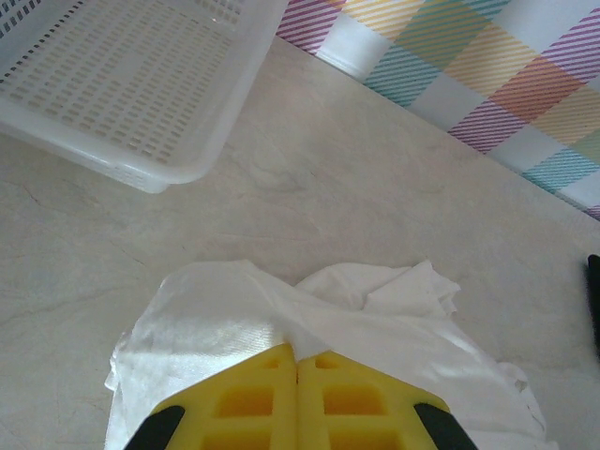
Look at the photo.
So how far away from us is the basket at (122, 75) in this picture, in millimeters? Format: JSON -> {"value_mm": 402}
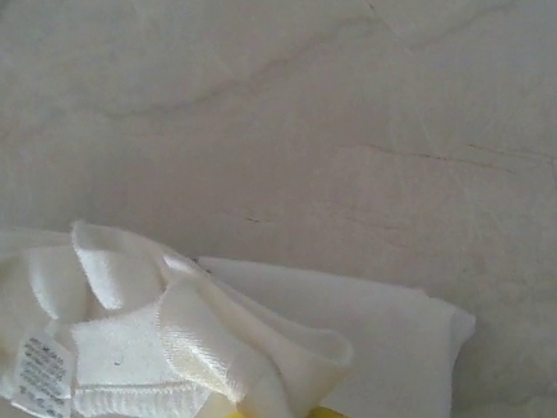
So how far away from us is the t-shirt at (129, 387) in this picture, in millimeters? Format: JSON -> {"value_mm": 139}
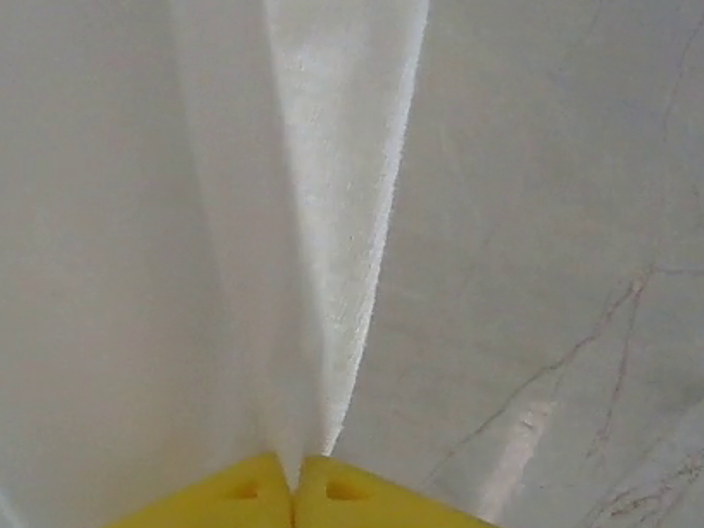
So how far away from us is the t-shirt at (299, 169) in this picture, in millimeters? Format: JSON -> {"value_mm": 131}
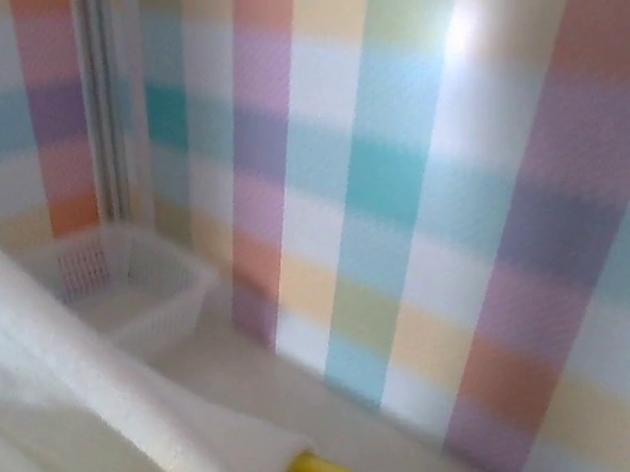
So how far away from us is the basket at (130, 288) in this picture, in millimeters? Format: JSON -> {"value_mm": 894}
